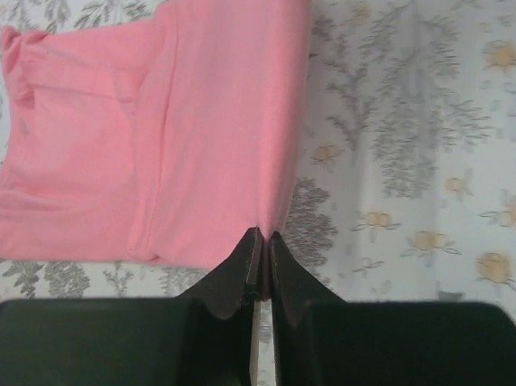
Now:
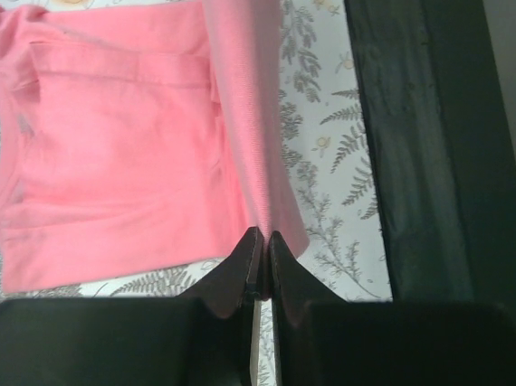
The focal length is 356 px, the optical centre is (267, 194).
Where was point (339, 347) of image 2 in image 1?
on the gripper
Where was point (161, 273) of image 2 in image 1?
hidden
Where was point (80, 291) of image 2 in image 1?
hidden
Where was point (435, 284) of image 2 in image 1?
out of view
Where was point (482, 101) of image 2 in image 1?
out of view
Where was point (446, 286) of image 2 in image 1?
out of view
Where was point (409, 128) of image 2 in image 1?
out of view
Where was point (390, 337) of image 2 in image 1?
on the gripper
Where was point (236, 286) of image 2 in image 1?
on the gripper
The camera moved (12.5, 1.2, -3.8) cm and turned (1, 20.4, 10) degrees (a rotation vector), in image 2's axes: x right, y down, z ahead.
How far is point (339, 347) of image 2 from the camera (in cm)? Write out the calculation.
In image 1: it moves with the camera, so can't triangulate
Depth by eye ≈ 3.1 cm
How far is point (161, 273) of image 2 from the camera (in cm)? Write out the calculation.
In image 1: hidden, so can't triangulate
Depth by eye ≈ 29.7 cm
